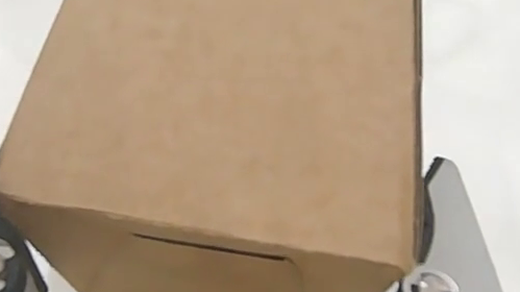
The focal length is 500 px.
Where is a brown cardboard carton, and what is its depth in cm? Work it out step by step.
Pixel: (214, 137)
Edges: (36, 64), (419, 176)
Span in pixels = sqrt((419 - 36)^2 + (176 - 64)^2) = 399 px
Actual span: about 7.9 cm
Distance from the camera = focal length * actual span / span in pixels = 500 * 7.9 / 399 = 9.9 cm
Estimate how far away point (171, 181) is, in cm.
9.0
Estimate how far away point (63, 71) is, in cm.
10.2
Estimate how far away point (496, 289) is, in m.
0.088
